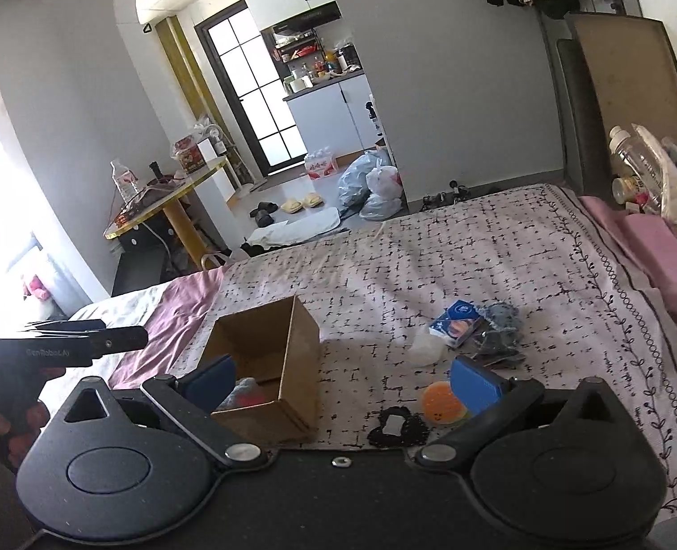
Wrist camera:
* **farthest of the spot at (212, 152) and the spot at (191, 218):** spot at (212, 152)
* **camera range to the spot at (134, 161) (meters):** 1.68
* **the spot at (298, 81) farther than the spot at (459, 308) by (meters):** 1.98
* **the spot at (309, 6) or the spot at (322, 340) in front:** spot at (322, 340)
